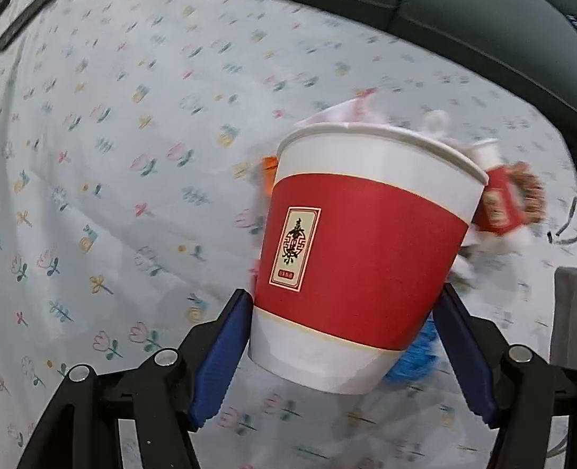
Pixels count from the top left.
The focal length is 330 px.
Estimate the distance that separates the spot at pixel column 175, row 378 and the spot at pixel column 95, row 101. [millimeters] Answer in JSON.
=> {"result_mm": 277}
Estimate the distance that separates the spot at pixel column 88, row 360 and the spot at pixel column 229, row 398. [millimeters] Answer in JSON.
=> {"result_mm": 101}
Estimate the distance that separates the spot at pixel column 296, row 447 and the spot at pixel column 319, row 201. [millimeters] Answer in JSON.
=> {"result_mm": 170}
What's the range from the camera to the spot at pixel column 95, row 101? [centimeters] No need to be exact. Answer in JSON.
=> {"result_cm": 25}
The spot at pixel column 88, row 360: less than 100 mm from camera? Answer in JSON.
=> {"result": false}
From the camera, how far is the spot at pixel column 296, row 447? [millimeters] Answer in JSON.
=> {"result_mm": 182}
